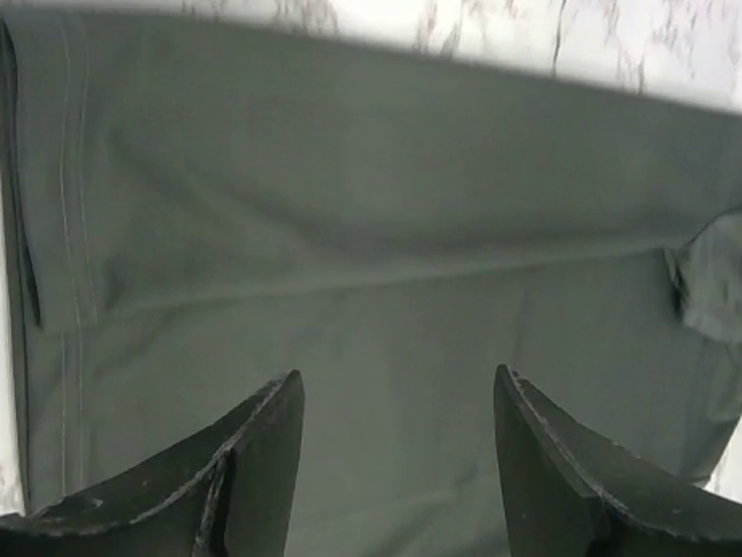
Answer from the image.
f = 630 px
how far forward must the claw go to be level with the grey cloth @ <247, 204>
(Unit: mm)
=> About 120mm.
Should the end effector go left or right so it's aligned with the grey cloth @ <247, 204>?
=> Left!
